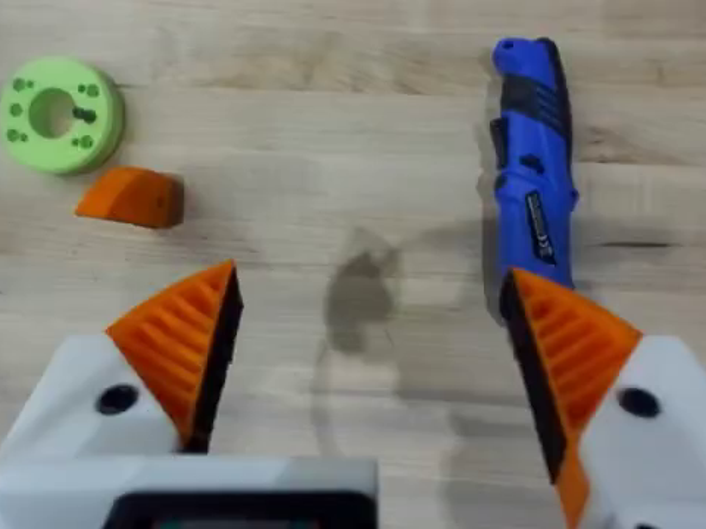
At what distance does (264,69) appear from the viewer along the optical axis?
408mm

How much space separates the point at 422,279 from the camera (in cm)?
39.5

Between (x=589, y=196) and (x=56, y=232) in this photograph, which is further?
(x=56, y=232)

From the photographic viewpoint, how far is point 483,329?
39.1 cm

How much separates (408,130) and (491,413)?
0.217 metres

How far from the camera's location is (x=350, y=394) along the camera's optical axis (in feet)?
1.311

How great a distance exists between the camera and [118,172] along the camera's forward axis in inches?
13.99

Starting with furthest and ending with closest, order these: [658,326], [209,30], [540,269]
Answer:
1. [209,30]
2. [658,326]
3. [540,269]

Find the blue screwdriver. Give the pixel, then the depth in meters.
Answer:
(536, 177), 0.350 meters

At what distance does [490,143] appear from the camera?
392 mm

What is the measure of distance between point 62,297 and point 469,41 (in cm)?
36.5

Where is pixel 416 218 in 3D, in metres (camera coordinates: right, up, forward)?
(0.047, 0.034, 0.396)

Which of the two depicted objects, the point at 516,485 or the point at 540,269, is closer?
the point at 540,269

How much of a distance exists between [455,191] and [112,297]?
0.272 metres

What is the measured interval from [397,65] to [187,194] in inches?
7.34

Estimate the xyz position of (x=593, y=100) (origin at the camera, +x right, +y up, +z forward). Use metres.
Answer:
(0.175, 0.120, 0.385)

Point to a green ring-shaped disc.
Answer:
[61,112]

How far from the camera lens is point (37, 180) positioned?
0.424 m

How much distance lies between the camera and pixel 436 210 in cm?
39.5
